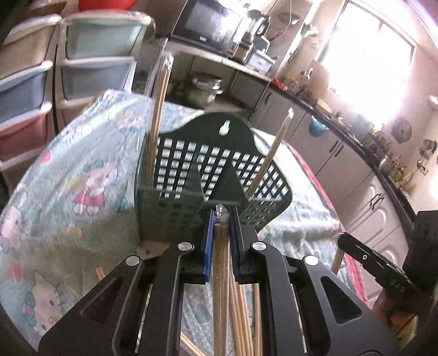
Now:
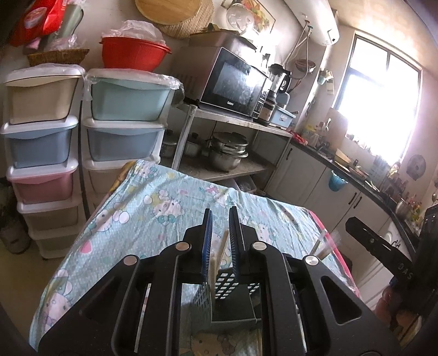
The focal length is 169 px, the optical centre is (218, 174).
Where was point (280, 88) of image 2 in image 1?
[258, 32]
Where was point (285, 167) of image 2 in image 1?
[263, 111]
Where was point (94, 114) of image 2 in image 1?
[67, 54]
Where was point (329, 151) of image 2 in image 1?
[310, 99]
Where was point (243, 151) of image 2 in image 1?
[217, 86]
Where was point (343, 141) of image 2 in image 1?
[326, 93]
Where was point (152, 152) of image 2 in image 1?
[124, 86]
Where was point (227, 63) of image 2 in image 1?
[200, 1]
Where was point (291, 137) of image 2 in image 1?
[270, 81]
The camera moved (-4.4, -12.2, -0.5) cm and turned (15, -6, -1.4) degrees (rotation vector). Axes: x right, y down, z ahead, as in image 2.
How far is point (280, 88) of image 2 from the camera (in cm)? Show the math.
Match in image 1: (258, 32)
Lens distortion: too large to triangulate
Depth ≈ 100.8 cm
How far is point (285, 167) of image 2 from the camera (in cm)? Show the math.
Match in image 1: (263, 111)
Lens distortion: too large to triangulate
Depth ≈ 156.0 cm
